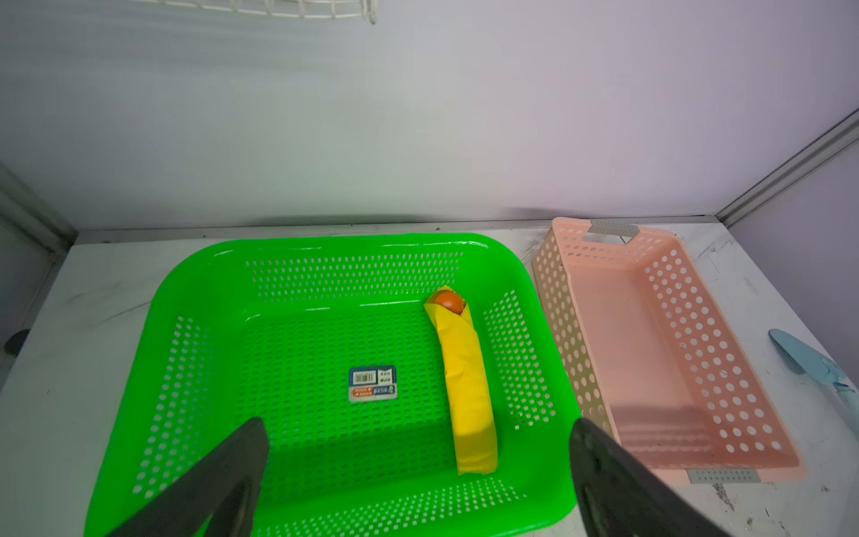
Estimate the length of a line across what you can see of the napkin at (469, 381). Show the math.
Real span ≈ 5.0 cm
Opposite edges: (446, 386), (487, 378)
Span in pixels = √((487 − 446)² + (386 − 378)²) = 42 px
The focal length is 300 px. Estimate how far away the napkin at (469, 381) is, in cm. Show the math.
Distance from the camera = focal length × real span ÷ span in pixels = 300 × 5.0 ÷ 42 = 35.7 cm
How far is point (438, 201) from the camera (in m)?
0.484
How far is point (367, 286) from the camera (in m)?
0.377
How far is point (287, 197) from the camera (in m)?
0.427
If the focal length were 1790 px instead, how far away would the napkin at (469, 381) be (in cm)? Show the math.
Distance from the camera = focal length × real span ÷ span in pixels = 1790 × 5.0 ÷ 42 = 213.1 cm
